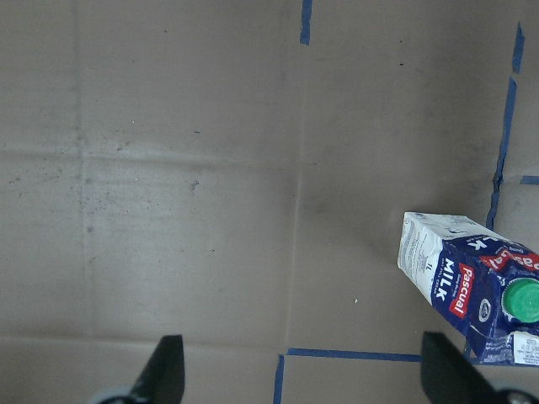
Is the green cap less than 50 centimetres away from the gripper tips or not?

Yes

